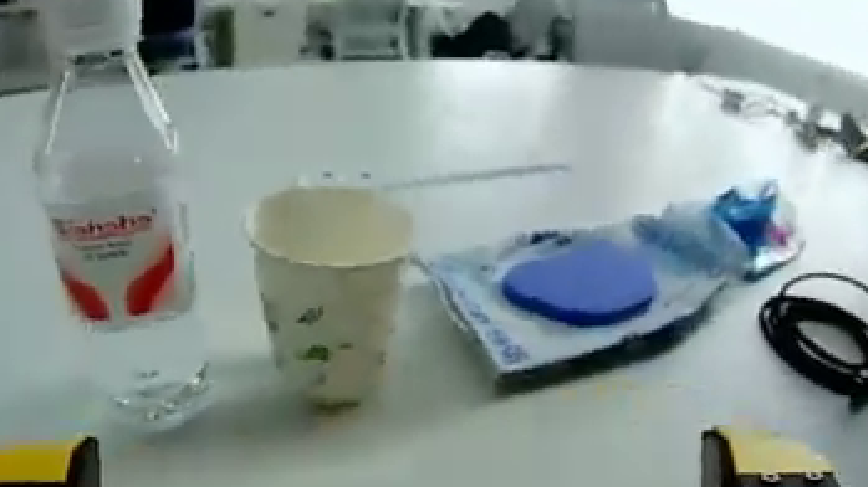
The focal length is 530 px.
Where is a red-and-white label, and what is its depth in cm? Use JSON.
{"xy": [120, 249], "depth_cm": 15.9}
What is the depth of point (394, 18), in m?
3.292
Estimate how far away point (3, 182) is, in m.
0.428
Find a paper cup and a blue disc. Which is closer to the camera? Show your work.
Paper cup: pixel (329, 244), depth ≈ 23.8 cm
Blue disc: pixel (595, 282), depth ≈ 31.0 cm
Compare the depths: 23.8 < 31.0
Closer to the camera: paper cup
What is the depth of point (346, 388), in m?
0.220
